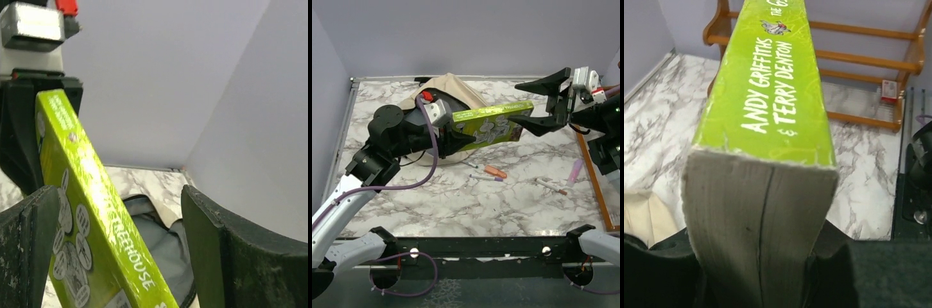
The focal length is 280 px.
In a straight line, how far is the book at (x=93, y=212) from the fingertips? Close to 35 millimeters.
